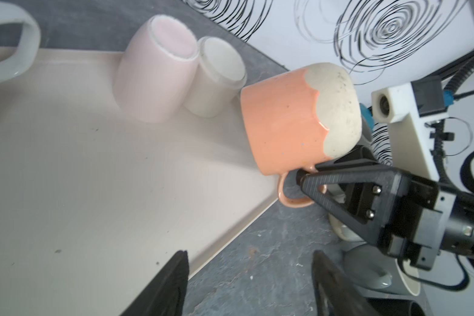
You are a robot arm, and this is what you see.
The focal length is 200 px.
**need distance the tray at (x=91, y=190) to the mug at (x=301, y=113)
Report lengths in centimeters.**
They're about 21.3 centimetres apart.

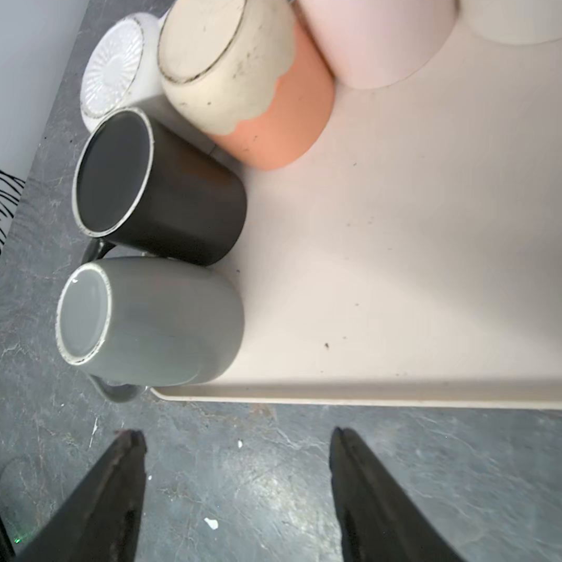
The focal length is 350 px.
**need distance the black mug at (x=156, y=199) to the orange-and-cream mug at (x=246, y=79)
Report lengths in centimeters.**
They're about 7.9 centimetres apart.

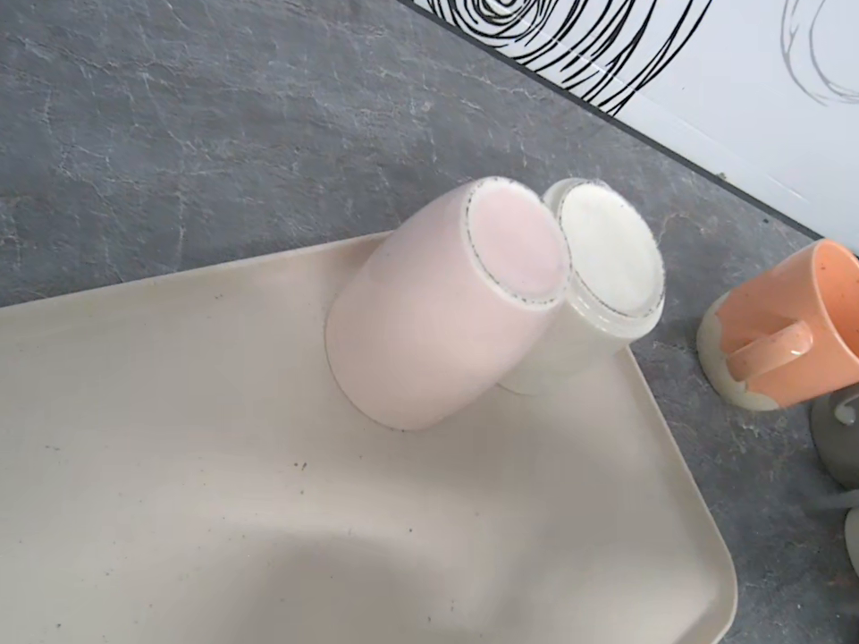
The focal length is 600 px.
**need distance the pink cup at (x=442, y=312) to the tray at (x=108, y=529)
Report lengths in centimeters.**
They're about 14.4 centimetres apart.

